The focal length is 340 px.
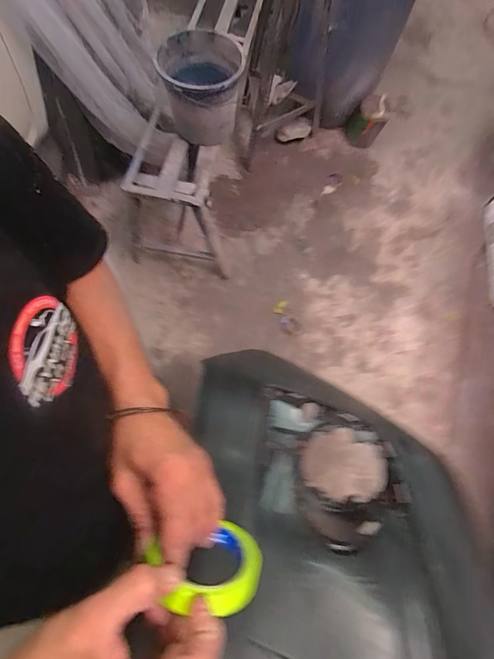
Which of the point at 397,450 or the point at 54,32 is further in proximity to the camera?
the point at 54,32

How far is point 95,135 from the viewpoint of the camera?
1.156 metres

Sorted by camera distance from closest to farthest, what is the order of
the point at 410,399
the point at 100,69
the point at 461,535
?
the point at 461,535, the point at 100,69, the point at 410,399

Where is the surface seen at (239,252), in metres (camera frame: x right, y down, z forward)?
(-0.035, -0.366, 1.623)

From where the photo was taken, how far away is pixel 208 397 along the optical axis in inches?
28.12

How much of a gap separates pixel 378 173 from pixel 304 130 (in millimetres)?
424

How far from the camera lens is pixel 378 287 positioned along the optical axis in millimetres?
1580

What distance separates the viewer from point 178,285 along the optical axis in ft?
4.960

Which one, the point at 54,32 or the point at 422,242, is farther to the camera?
the point at 422,242

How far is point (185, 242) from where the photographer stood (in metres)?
1.555

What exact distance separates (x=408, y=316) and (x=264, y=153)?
1084 mm

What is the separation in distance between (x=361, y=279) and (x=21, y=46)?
55.06 inches

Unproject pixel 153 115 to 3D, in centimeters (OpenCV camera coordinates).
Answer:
(-35.9, -82.2, 131.0)

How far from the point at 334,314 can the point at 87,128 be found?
3.857ft

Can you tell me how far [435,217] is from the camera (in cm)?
165.5

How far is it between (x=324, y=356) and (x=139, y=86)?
124.2 centimetres

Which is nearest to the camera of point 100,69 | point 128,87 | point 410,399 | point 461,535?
point 461,535

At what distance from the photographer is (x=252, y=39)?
61.32 inches

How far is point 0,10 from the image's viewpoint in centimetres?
75.8

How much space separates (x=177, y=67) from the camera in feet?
3.364

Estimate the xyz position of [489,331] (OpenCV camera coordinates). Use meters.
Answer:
(1.092, 0.010, 1.537)

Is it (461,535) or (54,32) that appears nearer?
(461,535)

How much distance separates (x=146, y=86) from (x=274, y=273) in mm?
877
